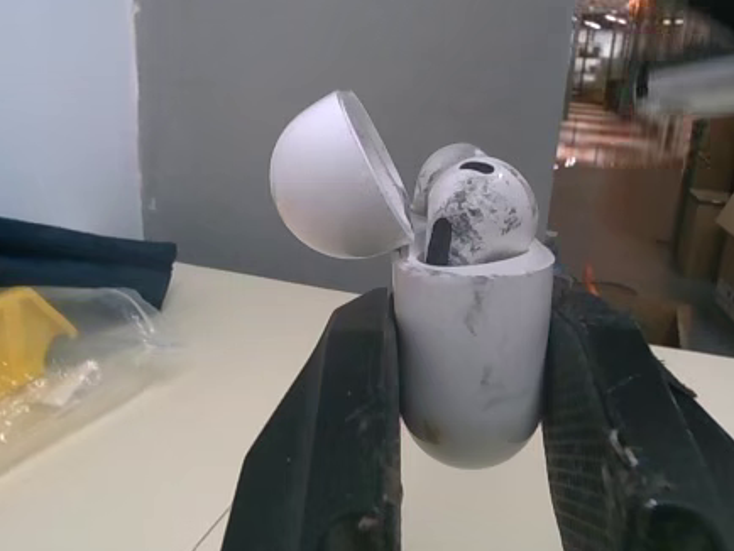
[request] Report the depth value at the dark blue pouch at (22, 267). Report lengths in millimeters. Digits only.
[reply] 540
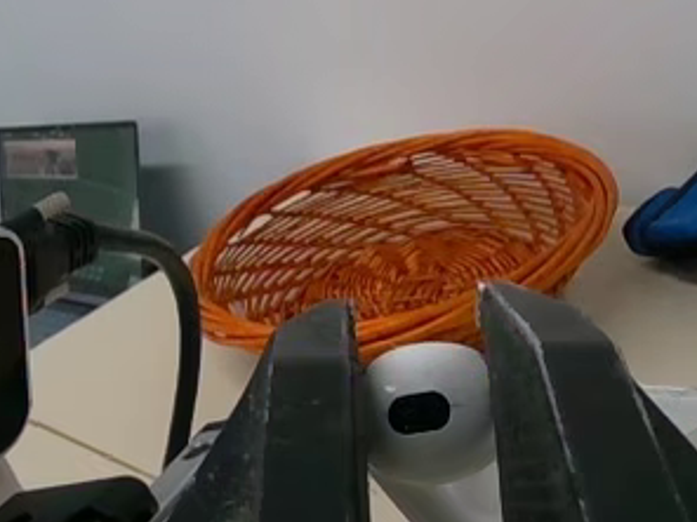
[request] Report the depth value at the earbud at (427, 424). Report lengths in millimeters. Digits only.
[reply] 96
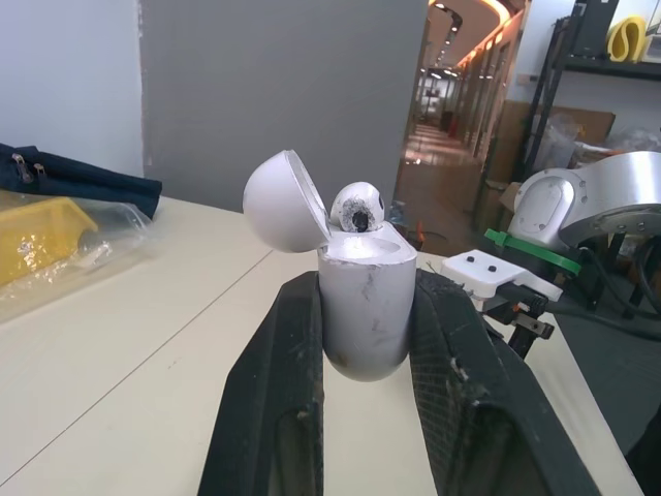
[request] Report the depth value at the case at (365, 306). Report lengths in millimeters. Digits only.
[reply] 79
